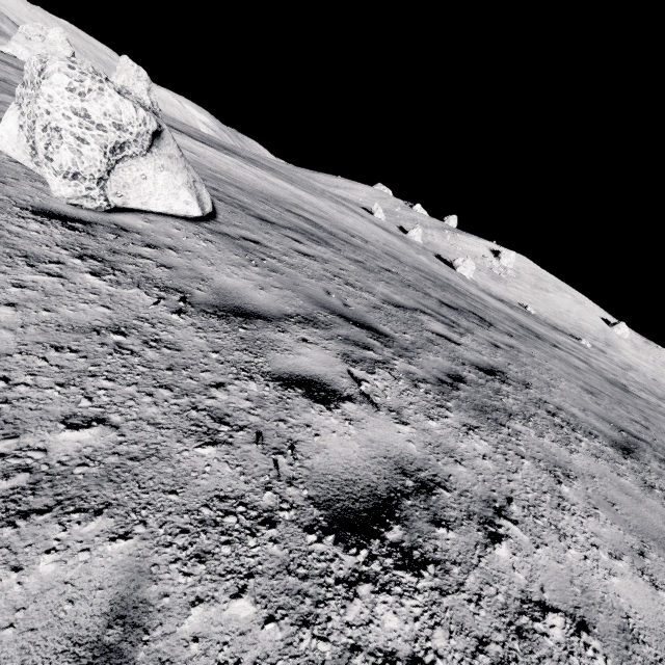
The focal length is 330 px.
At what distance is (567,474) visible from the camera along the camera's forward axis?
3100mm

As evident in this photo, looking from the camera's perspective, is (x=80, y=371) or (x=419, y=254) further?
(x=419, y=254)

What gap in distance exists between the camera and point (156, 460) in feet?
5.18

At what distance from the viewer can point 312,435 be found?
2143 millimetres

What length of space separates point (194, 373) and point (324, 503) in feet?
3.87

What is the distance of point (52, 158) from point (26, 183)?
1.19m

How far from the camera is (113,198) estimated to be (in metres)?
3.75

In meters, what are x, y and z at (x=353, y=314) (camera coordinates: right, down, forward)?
(0.30, -0.26, 4.68)

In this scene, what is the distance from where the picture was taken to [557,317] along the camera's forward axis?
1962 inches

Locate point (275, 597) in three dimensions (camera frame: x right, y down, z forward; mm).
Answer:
(-218, 1024, 1282)

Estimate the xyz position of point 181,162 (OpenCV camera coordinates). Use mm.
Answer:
(-1922, -2160, 4227)

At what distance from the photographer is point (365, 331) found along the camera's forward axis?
418cm

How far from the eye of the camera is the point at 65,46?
4366 cm

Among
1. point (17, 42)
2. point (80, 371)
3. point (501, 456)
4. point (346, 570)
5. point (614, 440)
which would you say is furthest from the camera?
point (17, 42)

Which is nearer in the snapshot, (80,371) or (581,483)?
(80,371)

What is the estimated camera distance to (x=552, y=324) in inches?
1635

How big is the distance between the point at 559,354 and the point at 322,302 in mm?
13709

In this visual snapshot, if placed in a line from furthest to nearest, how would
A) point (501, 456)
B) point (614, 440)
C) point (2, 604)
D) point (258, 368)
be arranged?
1. point (614, 440)
2. point (501, 456)
3. point (258, 368)
4. point (2, 604)

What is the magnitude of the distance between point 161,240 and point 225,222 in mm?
2373

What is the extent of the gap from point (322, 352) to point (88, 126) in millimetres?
3098

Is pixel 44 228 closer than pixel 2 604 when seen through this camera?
No

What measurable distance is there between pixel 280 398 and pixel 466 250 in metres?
65.4

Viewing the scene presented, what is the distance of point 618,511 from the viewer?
2912mm
